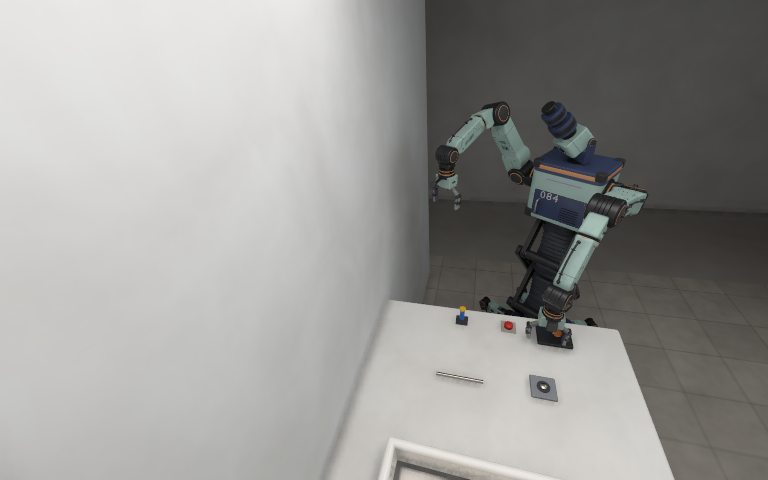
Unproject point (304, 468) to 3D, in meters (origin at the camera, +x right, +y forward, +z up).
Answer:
(-0.198, 0.806, -0.570)

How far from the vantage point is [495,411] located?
40.48 inches

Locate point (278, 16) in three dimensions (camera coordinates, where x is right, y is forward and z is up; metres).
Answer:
(-0.186, 0.570, 0.394)

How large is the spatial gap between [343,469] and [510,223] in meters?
3.002

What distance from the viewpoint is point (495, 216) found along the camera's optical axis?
140.18 inches

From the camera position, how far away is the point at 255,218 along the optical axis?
1.813 ft

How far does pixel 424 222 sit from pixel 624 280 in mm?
1721

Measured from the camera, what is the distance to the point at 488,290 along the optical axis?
266.6 cm

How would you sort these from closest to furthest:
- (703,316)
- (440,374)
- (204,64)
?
(204,64)
(440,374)
(703,316)

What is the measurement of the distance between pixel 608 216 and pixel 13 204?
4.090ft

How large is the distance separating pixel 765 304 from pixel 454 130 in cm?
280.8

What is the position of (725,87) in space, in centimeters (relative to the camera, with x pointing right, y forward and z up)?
(284.7, 269.4, 127.2)

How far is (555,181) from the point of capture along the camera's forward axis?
1374 millimetres

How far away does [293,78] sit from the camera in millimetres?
629

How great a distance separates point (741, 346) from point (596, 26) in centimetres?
258.3

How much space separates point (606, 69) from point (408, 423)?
3.329m

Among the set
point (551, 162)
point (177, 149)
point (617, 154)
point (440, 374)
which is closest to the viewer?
point (177, 149)

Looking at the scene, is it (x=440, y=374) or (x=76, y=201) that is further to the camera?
(x=440, y=374)

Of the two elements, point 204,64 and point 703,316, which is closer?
point 204,64

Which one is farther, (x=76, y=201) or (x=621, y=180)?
(x=621, y=180)

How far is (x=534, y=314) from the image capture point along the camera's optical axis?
68.59 inches

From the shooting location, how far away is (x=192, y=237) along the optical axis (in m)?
0.432

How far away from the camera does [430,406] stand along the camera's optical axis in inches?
41.74
